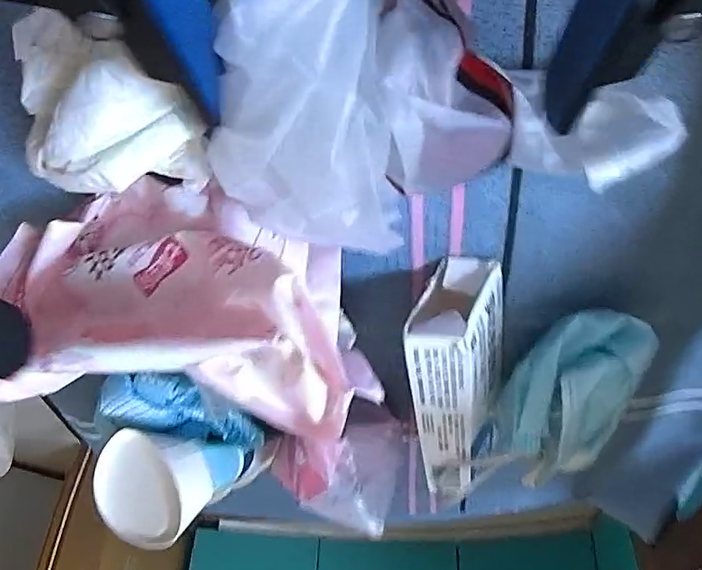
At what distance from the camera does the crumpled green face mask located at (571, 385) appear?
0.177 metres.
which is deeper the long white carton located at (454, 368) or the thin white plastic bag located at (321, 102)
The long white carton.
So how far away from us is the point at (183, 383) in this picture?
0.223 metres.
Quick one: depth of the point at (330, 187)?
0.104 metres.
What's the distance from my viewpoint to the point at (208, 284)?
0.130 metres.
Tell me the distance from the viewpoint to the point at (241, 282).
0.120 metres.
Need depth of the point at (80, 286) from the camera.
0.148 metres.
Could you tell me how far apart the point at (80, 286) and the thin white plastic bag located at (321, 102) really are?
0.103 metres.
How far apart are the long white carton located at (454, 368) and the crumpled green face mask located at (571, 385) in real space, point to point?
0.046 metres.
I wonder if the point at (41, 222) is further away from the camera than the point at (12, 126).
Yes.
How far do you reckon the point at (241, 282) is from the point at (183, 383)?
0.124 metres.
